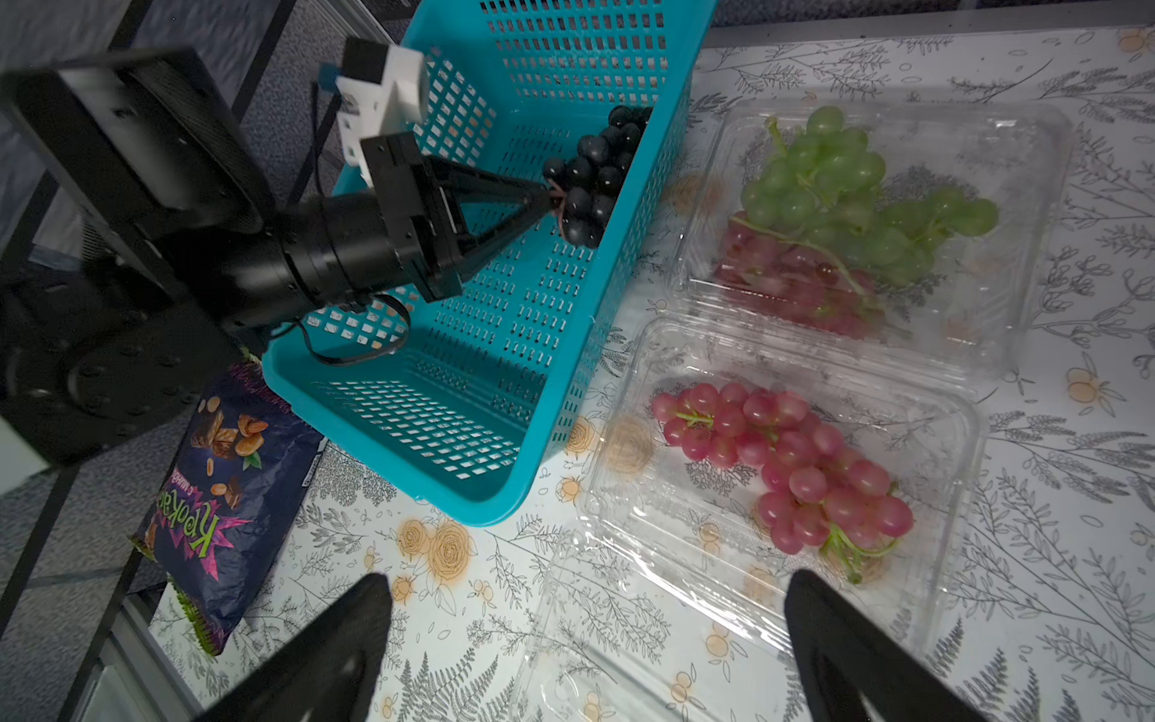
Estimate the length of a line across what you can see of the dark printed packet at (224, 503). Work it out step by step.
Actual span: about 13.9 cm
Edge pixels: (169, 476), (286, 535)
Span in the image = sqrt((286 - 169)^2 + (535 - 476)^2) = 131 px
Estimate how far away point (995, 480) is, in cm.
22.0
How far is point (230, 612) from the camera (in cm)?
38.2
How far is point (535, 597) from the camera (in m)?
0.300
